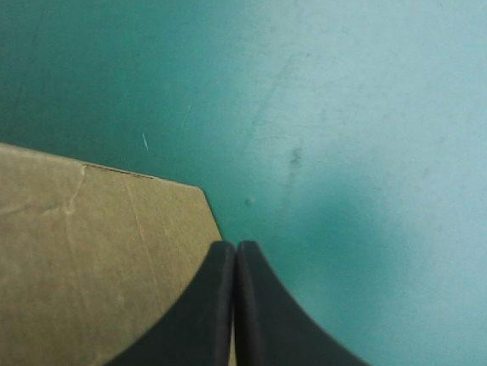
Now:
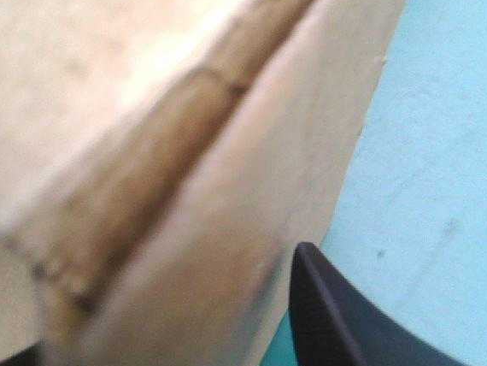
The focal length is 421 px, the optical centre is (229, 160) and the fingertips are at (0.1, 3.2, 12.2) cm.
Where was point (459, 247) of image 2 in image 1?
[306, 172]
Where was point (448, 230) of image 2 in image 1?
[294, 160]
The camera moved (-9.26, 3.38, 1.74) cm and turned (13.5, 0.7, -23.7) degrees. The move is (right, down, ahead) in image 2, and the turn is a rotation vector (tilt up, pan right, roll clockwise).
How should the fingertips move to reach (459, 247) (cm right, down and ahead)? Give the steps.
Same point in image 1: (306, 172)
Lens distortion: small
Corrected for the turn = (306, 172) rotated by (-13.5, -0.7, 23.7) degrees = (271, 302)
Disparity in x = 271 - 459 = -188 px
Pixels from centre = 271 - 229 = 42 px
Depth = (focal length * move right - pixels from centre * move ahead) / disparity = (421 * (-9.26) - 42 * 1.74) / (-188) = (-3898.46 - 73.08) / (-188) = -3971.54 / (-188) = 21.1 cm
Right of the camera = (x - centre x) * depth / focal length = (459 - 229) * 21.1 / 421 = 11.5 cm
Down from the camera = (y - centre y) * depth / focal length = (247 - 160) * 21.1 / 421 = 4.4 cm
From the fingertips = (right, down, depth) - fingertips = (11.5, 4.4, 21.1) - (0.1, 3.2, 12.2) = (11.4, 1.2, 8.9) cm
If I closed now, would that point be between the fingertips? no
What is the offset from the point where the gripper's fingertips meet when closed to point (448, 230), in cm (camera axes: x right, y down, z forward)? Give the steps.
Same point in image 1: (294, 160)
Lens distortion: small
Corrected for the turn = (294, 160) rotated by (-13.5, -0.7, 23.7) degrees = (265, 285)
Disparity in x = 265 - 448 = -183 px
Pixels from centre = 265 - 229 = 36 px
Depth = (focal length * move right - pixels from centre * move ahead) / disparity = (421 * (-9.26) - 36 * 1.74) / (-183) = (-3898.46 - 62.64) / (-183) = -3961.1 / (-183) = 21.6 cm
Right of the camera ≈ 11.1 cm
Down from the camera ≈ 3.5 cm
From the fingertips = (right, down, depth) - fingertips = (11.1, 3.5, 21.6) - (0.1, 3.2, 12.2) = (11.0, 0.3, 9.4) cm
If I closed now, would that point be between the fingertips? no
